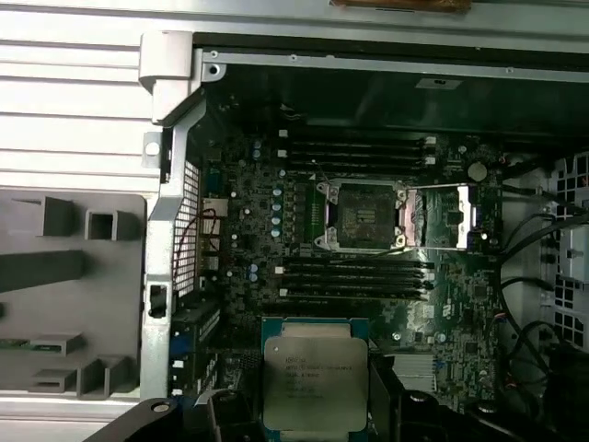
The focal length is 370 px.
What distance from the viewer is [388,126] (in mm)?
372

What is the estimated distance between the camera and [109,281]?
383 mm

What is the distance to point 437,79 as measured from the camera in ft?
0.855

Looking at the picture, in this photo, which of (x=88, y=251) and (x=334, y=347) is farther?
(x=88, y=251)

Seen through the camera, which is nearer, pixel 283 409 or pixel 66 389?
pixel 283 409

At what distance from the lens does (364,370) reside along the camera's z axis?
0.486 ft

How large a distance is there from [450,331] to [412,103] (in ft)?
0.751

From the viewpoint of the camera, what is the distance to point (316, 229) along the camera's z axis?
37.2 cm

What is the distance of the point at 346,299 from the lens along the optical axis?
37.0 cm

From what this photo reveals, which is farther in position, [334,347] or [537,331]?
[537,331]

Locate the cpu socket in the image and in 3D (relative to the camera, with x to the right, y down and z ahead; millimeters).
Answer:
[359, 216], at (68, -8, 373)

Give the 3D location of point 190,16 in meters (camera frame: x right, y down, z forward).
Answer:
(-0.114, -0.231, 0.400)

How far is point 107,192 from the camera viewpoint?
0.389 metres

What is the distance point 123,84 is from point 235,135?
142mm

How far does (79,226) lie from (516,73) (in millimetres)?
411

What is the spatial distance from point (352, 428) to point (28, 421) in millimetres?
400

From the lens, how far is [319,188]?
0.374m

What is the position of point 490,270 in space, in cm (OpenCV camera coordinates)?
(20.5, 4.7, 37.6)
